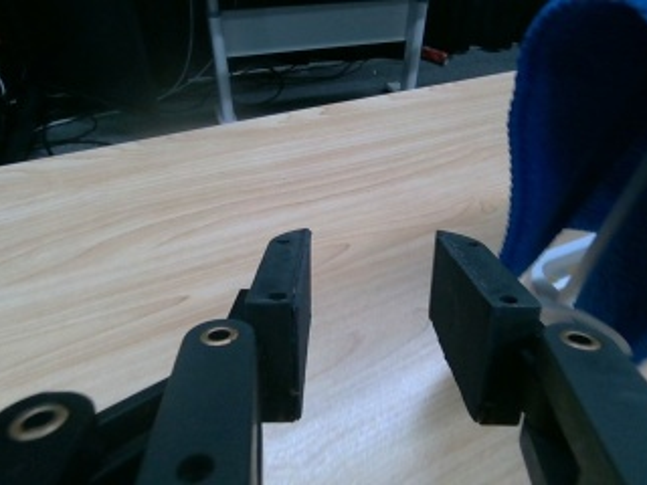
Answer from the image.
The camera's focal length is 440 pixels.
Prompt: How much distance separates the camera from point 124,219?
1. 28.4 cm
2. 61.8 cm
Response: 1

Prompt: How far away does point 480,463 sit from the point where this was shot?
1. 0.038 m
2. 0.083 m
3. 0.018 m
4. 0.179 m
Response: 4

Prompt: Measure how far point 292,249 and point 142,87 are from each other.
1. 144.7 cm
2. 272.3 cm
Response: 1

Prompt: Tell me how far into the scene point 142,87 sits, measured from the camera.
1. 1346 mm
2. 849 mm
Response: 1

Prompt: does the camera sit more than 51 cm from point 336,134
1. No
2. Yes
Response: 1

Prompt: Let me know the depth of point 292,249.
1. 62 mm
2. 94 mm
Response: 2

